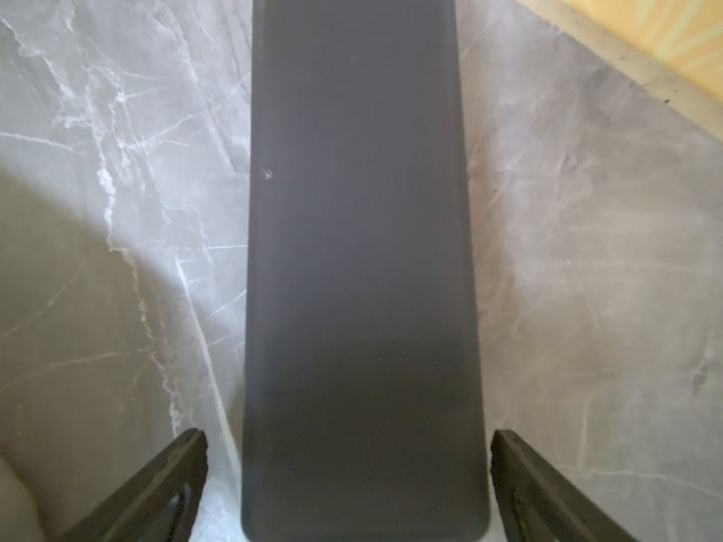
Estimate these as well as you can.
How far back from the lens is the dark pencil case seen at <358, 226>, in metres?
Close to 0.105 m.
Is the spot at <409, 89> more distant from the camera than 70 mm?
yes
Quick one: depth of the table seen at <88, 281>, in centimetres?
It's roughly 11.3 cm from the lens.
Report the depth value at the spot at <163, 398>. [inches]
I'd estimate 4.2 in.
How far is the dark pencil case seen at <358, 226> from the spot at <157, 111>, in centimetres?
10.5 cm
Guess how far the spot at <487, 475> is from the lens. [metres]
0.099 m from the camera.
